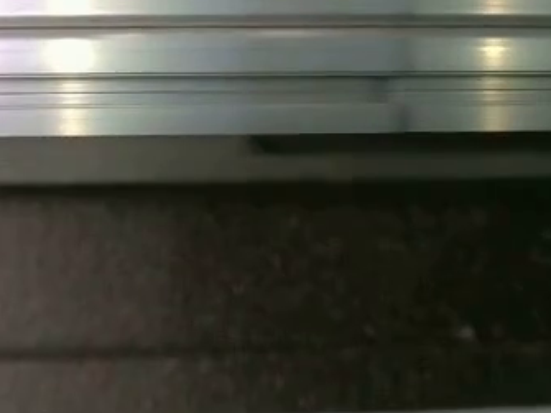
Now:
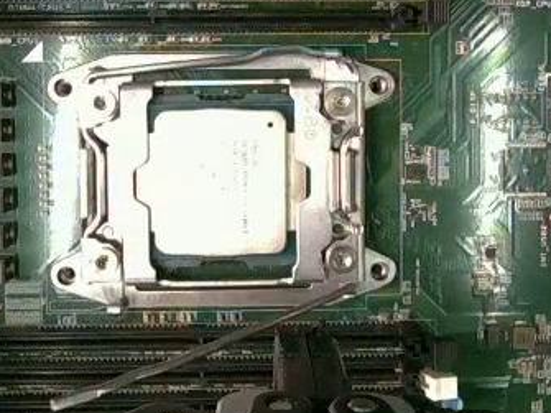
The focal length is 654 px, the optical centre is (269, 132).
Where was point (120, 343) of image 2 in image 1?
out of view
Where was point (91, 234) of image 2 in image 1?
out of view
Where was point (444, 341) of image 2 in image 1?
out of view
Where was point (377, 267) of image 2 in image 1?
out of view
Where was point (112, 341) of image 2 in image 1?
out of view
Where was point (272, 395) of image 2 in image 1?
on the gripper
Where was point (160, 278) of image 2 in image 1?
out of view
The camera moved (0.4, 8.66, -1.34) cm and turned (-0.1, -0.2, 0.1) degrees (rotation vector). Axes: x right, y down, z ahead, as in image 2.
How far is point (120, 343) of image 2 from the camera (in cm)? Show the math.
Match in image 1: out of view, so can't triangulate
Depth: about 19.3 cm
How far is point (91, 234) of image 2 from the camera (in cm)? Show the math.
Match in image 1: out of view, so can't triangulate
Depth: about 19.1 cm
